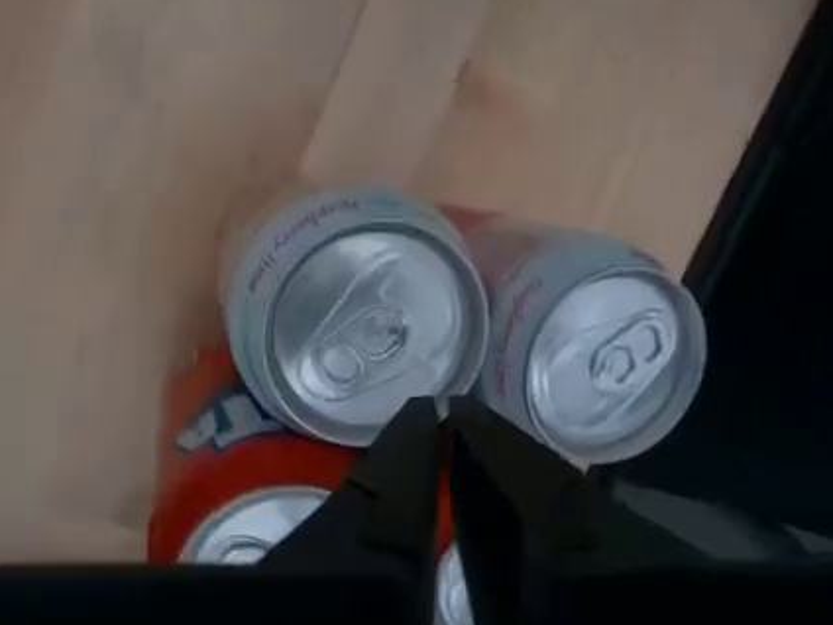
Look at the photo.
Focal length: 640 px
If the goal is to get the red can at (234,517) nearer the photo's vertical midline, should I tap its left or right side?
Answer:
left
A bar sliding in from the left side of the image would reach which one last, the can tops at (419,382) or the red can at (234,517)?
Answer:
the can tops
